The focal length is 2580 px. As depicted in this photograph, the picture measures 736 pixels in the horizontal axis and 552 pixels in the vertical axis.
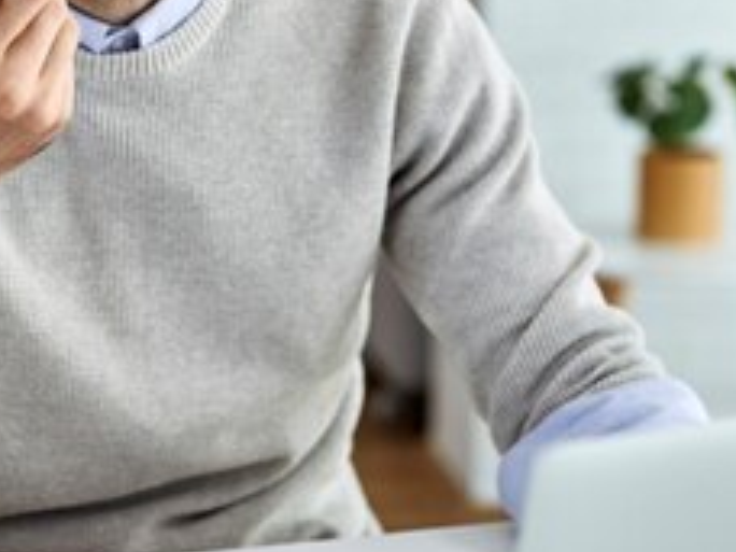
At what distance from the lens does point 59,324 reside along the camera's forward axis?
1579 mm

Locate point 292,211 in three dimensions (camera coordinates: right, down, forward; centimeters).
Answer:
(-5, -4, 163)

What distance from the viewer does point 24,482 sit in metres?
1.60

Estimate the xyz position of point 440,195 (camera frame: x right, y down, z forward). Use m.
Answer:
(0.05, -0.05, 1.66)

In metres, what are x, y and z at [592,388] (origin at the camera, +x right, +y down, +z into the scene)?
(0.13, 0.07, 1.55)

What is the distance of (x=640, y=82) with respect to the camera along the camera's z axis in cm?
335

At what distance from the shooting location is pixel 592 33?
3475 mm

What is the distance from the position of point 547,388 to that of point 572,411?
51mm

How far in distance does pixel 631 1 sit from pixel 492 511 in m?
0.72

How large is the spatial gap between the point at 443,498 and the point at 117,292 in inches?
78.6

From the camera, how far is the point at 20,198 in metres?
1.58

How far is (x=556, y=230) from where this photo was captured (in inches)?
65.0

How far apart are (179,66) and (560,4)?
1880 mm

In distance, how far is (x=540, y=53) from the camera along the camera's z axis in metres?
3.46

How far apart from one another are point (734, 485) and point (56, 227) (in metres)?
0.75

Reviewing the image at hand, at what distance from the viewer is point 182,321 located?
5.28 feet

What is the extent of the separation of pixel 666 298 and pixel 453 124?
2011 millimetres

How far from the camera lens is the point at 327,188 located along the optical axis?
164 cm
